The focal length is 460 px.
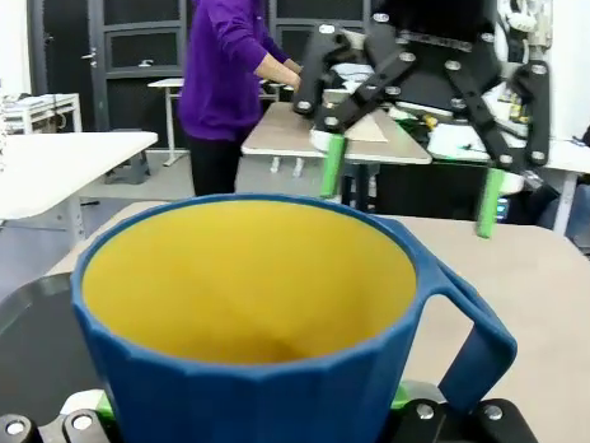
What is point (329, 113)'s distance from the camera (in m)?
0.257

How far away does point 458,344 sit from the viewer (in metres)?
0.338

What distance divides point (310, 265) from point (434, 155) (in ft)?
4.749

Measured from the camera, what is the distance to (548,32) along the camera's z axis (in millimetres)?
4092

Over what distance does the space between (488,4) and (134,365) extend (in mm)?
237

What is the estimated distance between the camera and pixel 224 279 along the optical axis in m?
0.132

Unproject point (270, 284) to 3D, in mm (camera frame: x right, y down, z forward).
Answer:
(-7, 18, 134)

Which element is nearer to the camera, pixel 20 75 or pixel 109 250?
pixel 109 250

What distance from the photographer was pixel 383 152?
4.664 feet

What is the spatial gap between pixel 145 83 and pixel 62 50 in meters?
0.974

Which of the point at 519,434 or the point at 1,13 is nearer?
the point at 519,434

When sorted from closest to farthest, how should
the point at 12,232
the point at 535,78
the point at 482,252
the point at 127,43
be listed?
the point at 535,78 → the point at 482,252 → the point at 12,232 → the point at 127,43

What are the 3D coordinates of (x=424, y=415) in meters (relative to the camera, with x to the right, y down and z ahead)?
(0.031, 0.045, 0.098)

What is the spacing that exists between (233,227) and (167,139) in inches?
175.57

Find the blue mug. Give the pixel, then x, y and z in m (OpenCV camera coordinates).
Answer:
(251, 349), at (-0.013, 0.040, 0.139)

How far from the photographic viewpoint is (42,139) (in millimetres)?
1059

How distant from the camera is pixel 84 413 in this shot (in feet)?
0.308

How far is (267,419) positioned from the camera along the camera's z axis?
2.69 inches
